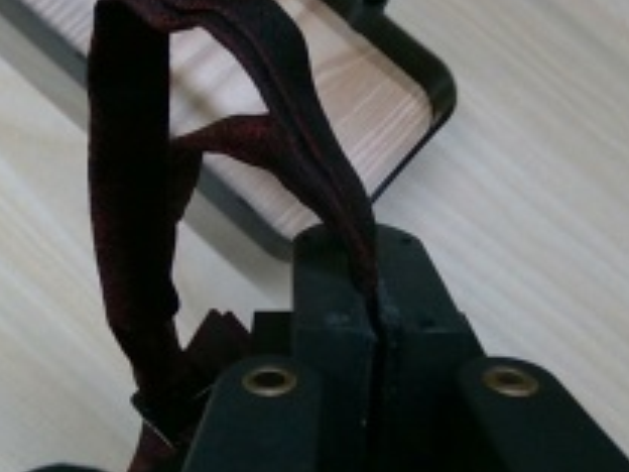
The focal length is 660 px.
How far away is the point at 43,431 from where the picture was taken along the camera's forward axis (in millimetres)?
227

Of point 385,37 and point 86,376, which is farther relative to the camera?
point 385,37

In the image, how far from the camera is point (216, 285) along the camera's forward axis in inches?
9.94

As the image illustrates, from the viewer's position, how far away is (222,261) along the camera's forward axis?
25.5cm

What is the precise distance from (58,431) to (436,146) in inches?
7.40

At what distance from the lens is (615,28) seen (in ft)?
1.056

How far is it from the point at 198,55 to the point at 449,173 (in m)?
0.117

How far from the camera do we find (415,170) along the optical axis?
0.281 meters

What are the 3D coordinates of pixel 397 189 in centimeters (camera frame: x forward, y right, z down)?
(27.7, 3.5, -2.0)

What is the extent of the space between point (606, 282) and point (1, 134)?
0.841 ft

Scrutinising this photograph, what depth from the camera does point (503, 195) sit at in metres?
0.286

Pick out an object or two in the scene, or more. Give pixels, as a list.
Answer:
- dark red strap (152, 177)

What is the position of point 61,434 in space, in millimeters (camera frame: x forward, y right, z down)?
(228, -89, 70)

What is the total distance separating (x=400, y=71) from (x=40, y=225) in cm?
15.9

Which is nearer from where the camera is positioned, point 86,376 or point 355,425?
point 355,425

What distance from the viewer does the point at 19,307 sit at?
23.6 centimetres

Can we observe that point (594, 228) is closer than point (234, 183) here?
No

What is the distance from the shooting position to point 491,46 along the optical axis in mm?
306
